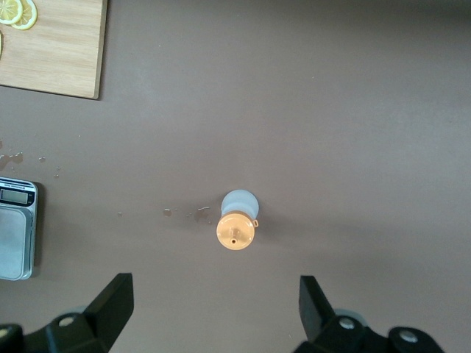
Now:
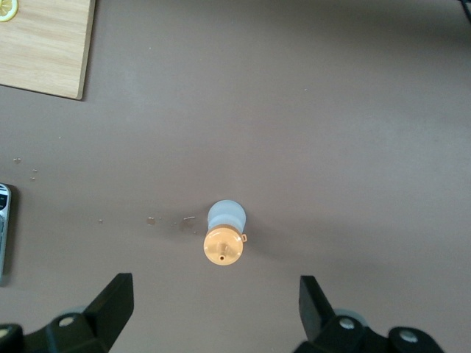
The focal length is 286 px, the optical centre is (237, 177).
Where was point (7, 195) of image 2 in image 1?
[35, 192]
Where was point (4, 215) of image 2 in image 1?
[32, 210]
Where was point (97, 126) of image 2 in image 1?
[113, 123]
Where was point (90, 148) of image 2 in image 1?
[108, 145]
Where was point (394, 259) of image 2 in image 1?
[411, 244]
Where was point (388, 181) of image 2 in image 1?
[401, 165]
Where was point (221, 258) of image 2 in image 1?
[233, 241]
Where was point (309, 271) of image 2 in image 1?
[323, 258]
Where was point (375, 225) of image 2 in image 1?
[389, 210]
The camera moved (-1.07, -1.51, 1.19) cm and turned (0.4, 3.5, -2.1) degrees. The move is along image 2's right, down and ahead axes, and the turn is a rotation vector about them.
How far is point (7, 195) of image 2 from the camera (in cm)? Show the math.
In image 1: (35, 192)
Lens distortion: small
With the camera's turn undone = (35, 192) rotated by (-0.4, -3.5, 2.1) degrees = (7, 187)
Parallax in y = 187 - 195 = -8 px, too small to triangulate
Depth by eye ~ 51.4 cm
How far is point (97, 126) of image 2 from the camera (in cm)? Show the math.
In image 1: (113, 123)
Lens distortion: small
With the camera's turn undone = (113, 123) rotated by (-0.4, -3.5, 2.1) degrees = (94, 119)
Parallax in y = 119 - 126 = -7 px, too small to triangulate
Depth by eye ~ 52.0 cm
